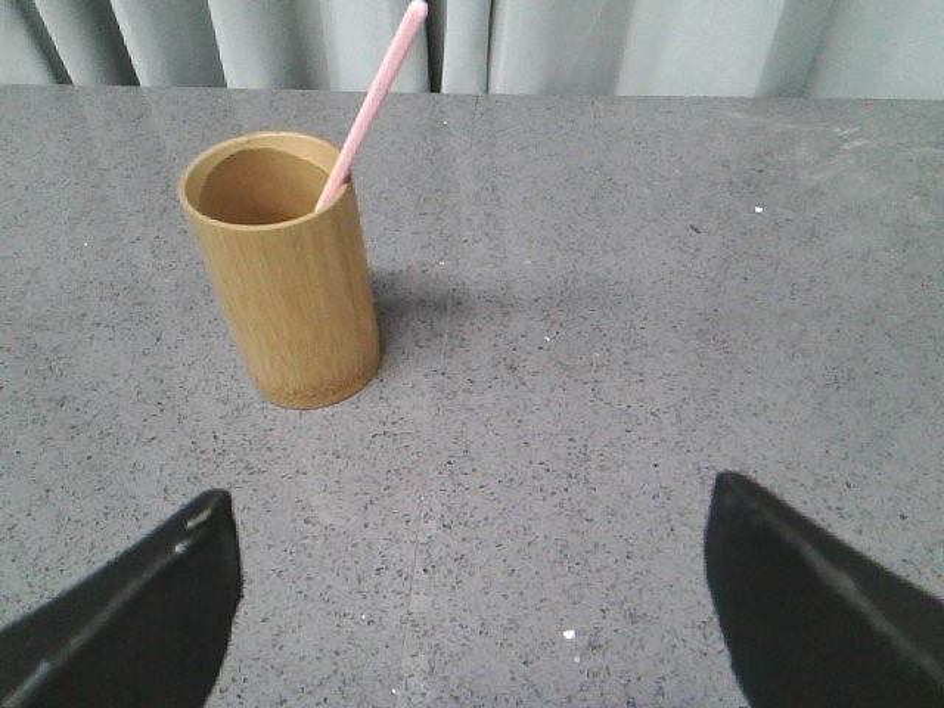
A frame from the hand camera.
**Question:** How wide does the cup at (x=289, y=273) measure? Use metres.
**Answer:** Just about 0.075m.

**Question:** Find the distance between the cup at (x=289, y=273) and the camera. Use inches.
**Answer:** Estimated at 13.1in.

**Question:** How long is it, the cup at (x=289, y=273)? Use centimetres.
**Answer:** Approximately 14.6cm.

